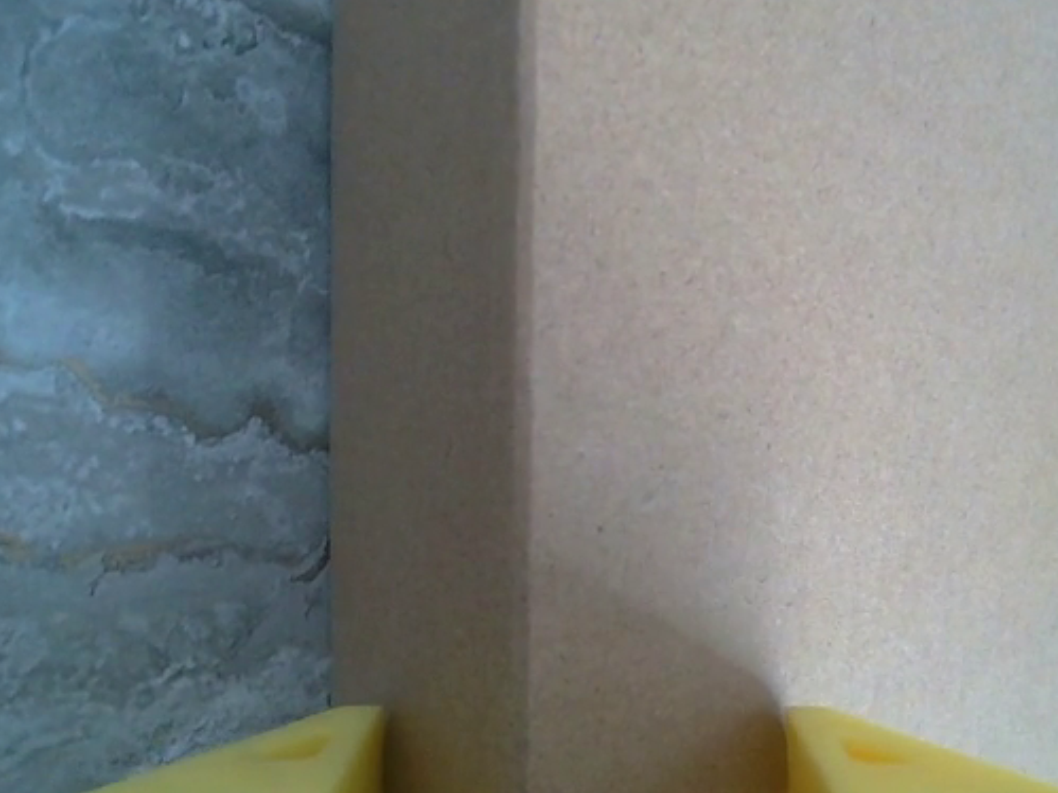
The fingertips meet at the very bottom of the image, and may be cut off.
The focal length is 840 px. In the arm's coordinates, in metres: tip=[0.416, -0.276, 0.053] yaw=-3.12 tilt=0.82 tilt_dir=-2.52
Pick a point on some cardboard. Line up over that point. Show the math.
Cardboard: at (783, 274)
Going straight down, the gripper lands at: (581, 757)
Gap right in the image ~ 0.018 m
Gap up in the image ~ 0.054 m
Image right, in the arm's axes = (cos(yaw), sin(yaw)) = (cos(-3.12), sin(-3.12)) = (-1.000, -0.022)
Image up, in the arm's axes = (-sin(yaw), cos(yaw)) = (0.022, -1.000)
Move = gap right * image right + gap up * image up = 0.018 * (-1.000, -0.022) + 0.054 * (0.022, -1.000) = (-0.017, -0.054) m
Goal = tip + move = (0.416, -0.276) + (-0.017, -0.054) = (0.399, -0.330) m
Length of the move = sqrt((-0.017)**2 + (-0.054)**2) = 0.057 m
Lined up before moving (within 0.02 m)? 0.057 >= 0.02, so no
